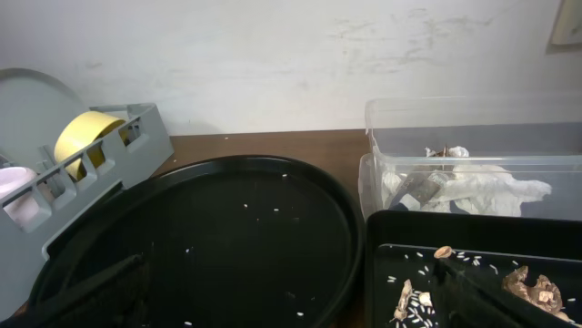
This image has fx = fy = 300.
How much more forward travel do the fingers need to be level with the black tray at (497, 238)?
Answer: about 0.164 m
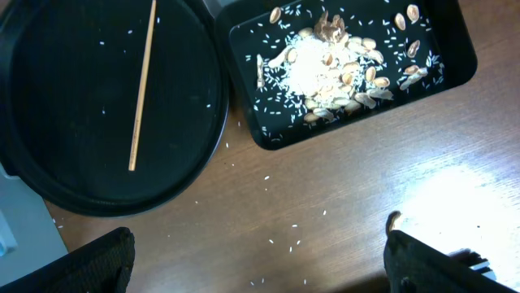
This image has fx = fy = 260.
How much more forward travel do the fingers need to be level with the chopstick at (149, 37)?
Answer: about 0.330 m
